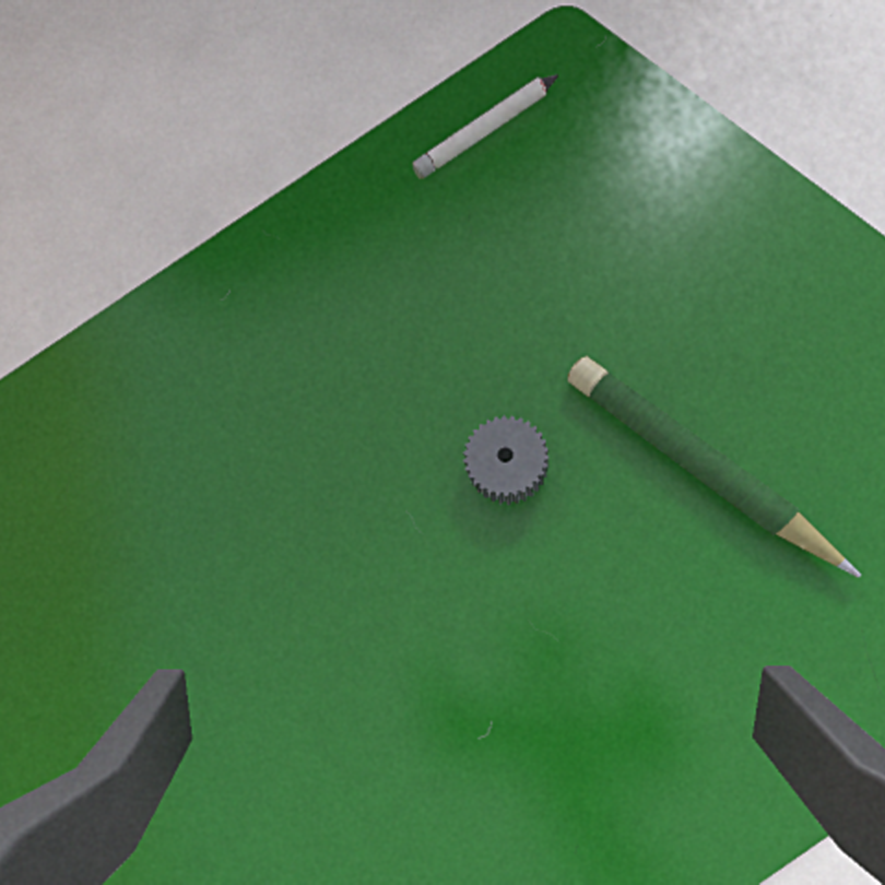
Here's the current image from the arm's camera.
From the jaws, how far left or right is the pen @ (482, 126)?
23 millimeters to the right
Current distance from fingertips to the gear @ (506, 447)?
about 135 millimeters
In the picture from the camera on the wrist, what's the up/down difference between the marker @ (703, 461) and the gripper's direction line?
16 millimeters up
In its own camera frame, must the tool tip rise or drop to point straight at the pen @ (482, 126)?
up
Which way in the onboard image, up or down, gets the tool pointing at pixel (590, 203)?
up
Am I, at my fingertips, closer than 500 millimeters to pixel (11, 471)?
yes
